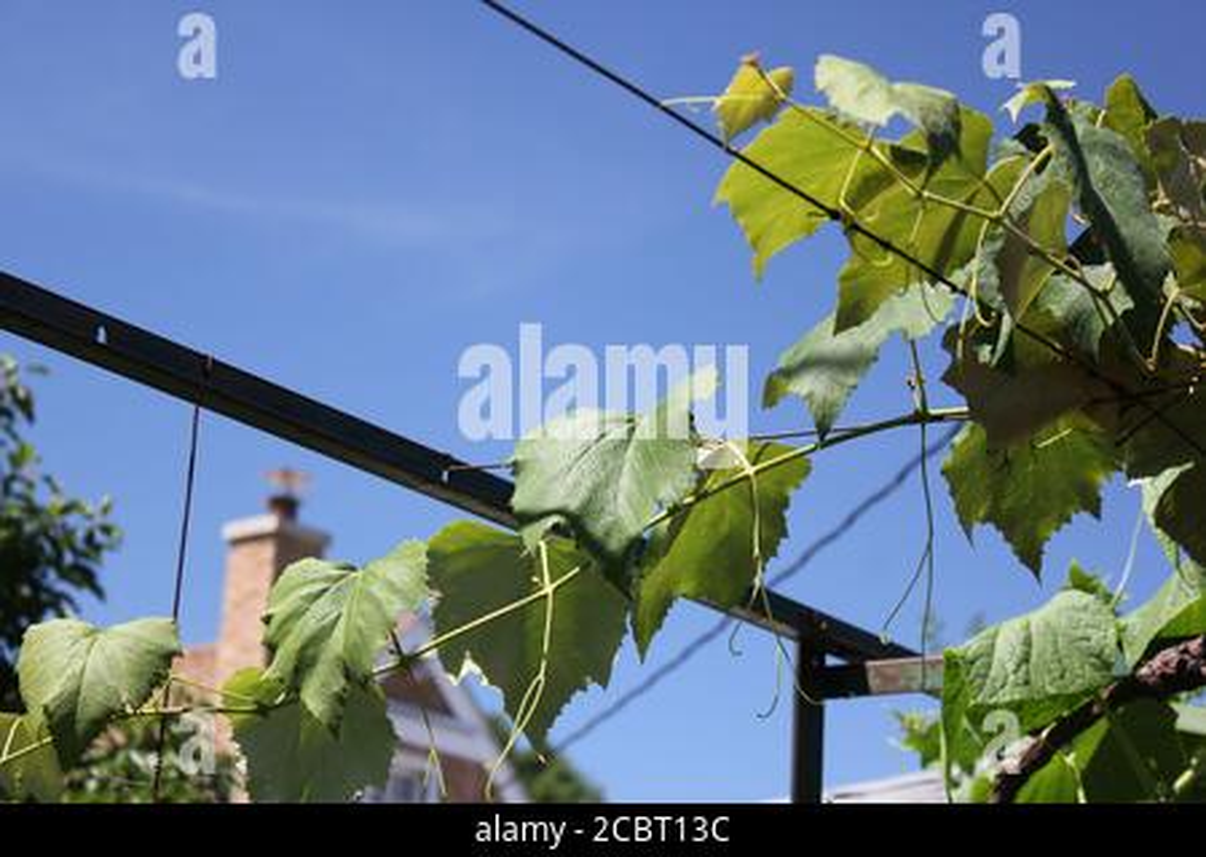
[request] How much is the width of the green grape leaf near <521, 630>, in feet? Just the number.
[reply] 0.4
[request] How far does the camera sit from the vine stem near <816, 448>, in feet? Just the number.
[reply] 7.7
